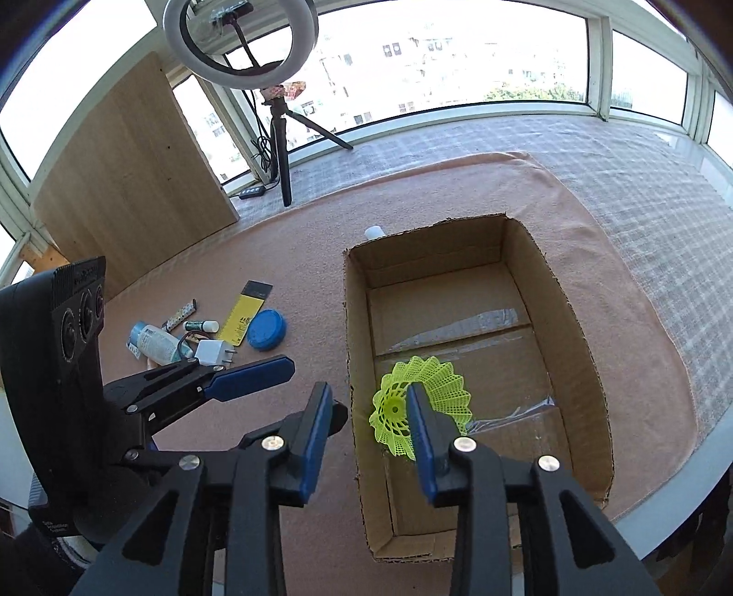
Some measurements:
**From the camera, how far is the box @ (564,312)? (Unit: cm)**
17.8 cm

**From the camera, how far is pixel (173,449)? (Unit: cm)**
27.1 cm

**From the camera, how far is pixel (371,121)? (Unit: cm)**
50.0 cm

**From the camera, how far is pixel (309,464)? (Unit: cm)**
7.3 cm

**From the camera, how far is pixel (472,461)? (Unit: cm)**
6.7 cm

**From the camera, how far is pixel (168,480)? (Unit: cm)**
5.4 cm

